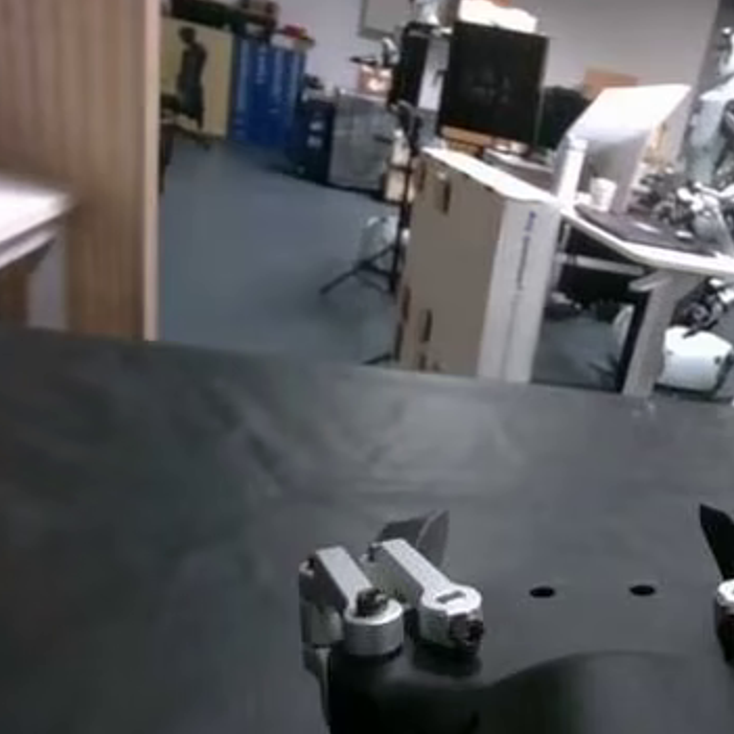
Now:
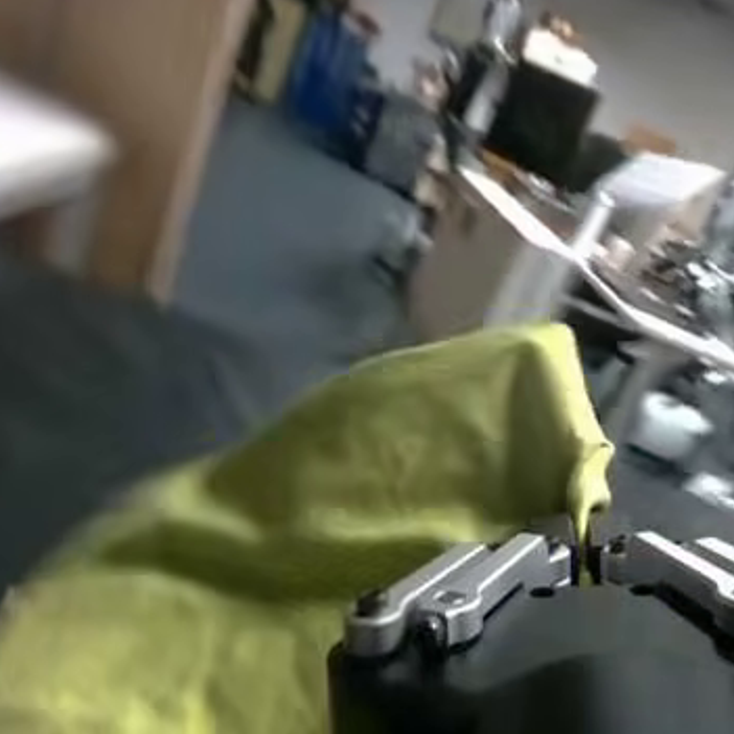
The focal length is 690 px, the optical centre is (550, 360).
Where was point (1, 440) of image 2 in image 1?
[220, 571]
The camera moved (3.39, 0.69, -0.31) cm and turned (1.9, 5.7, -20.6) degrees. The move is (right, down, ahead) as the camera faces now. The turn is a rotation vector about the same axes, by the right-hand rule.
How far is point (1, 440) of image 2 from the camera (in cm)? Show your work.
In image 1: (220, 571)
Lens distortion: too large to triangulate
Depth by eye: about 31.5 cm
